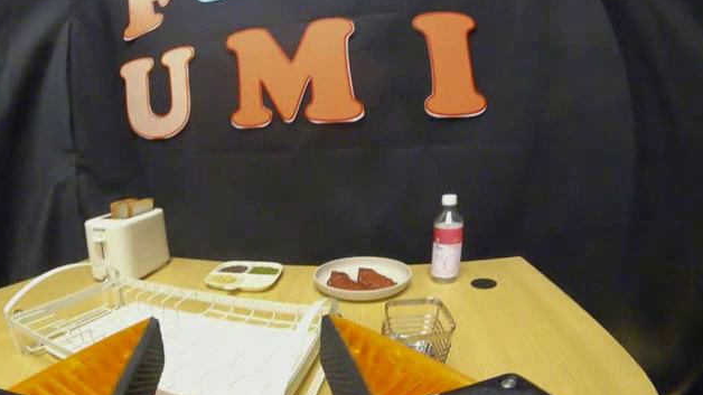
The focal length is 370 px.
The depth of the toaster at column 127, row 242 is 24.7 in.
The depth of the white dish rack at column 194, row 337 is 18.3 in.
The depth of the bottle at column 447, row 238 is 26.9 in.
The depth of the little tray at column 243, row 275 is 28.1 in.
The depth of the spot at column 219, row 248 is 38.1 in.
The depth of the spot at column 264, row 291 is 26.4 in.
